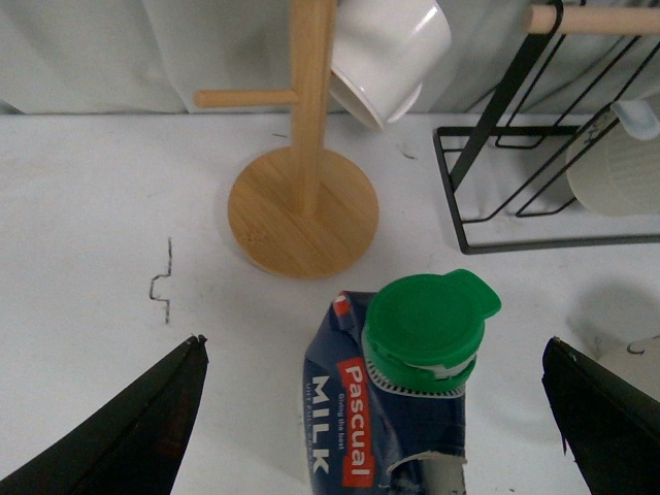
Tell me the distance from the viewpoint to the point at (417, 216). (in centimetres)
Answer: around 36.3 centimetres
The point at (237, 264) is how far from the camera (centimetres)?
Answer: around 33.2 centimetres
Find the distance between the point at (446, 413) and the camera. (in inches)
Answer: around 4.0 inches
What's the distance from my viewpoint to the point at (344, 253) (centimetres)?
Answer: around 32.9 centimetres
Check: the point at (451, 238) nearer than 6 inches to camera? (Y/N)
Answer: N
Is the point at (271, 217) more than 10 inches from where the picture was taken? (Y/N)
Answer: Y
